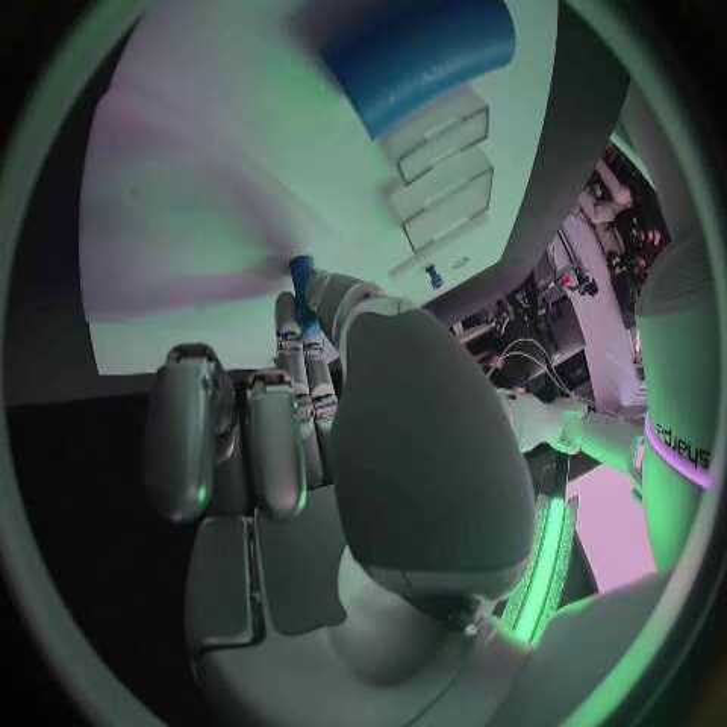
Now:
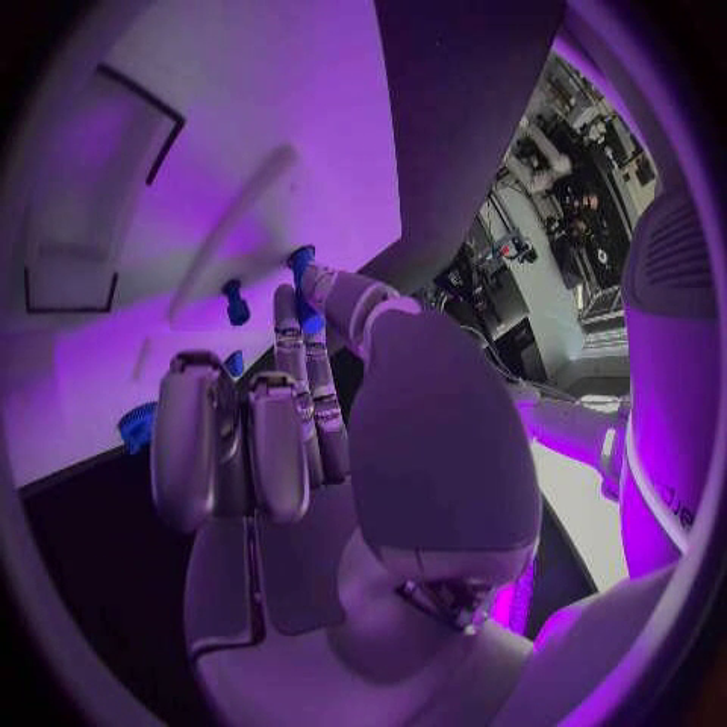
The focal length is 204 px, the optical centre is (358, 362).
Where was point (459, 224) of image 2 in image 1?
[533, 256]
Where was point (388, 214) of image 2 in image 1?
[499, 247]
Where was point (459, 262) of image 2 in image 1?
[526, 286]
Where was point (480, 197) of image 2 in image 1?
[551, 237]
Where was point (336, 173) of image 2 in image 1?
[491, 225]
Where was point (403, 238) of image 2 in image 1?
[500, 262]
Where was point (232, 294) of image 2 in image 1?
[433, 272]
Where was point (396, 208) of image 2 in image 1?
[504, 244]
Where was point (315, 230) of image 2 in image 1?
[471, 250]
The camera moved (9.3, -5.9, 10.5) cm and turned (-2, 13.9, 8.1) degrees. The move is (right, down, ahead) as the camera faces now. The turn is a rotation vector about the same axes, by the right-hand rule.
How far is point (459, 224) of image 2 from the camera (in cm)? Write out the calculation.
In image 1: (533, 256)
Lens distortion: too large to triangulate
Depth ≈ 29.6 cm
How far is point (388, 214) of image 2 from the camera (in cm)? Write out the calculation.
In image 1: (499, 247)
Lens distortion: too large to triangulate
Depth ≈ 16.3 cm
